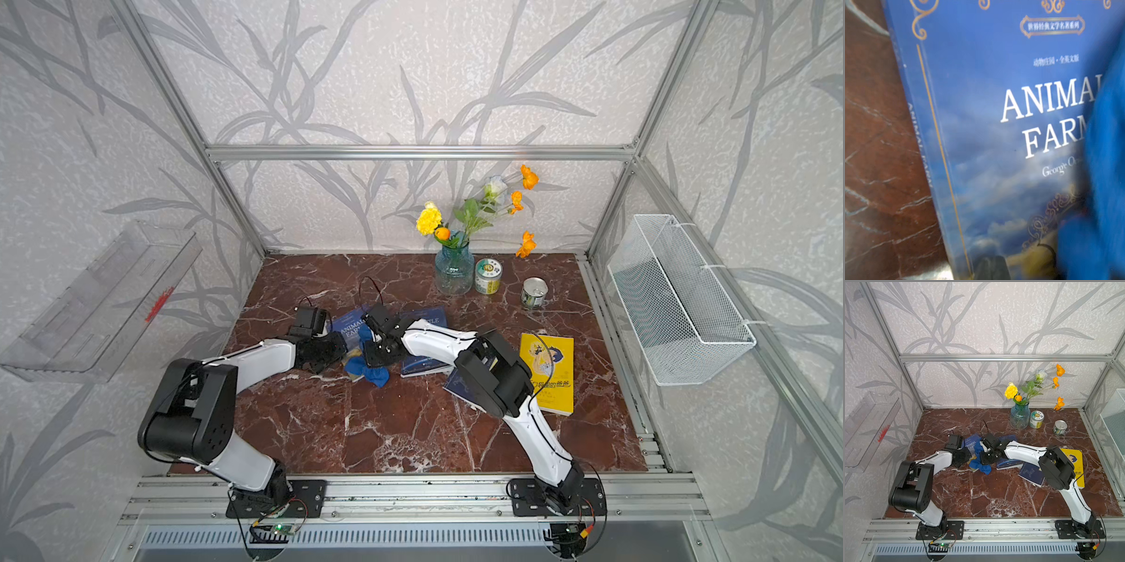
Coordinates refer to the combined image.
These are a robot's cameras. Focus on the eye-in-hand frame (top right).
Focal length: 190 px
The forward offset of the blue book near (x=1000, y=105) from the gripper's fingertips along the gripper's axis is 3.4 centimetres.
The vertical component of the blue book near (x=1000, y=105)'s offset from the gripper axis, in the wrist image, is 6.6 centimetres up.
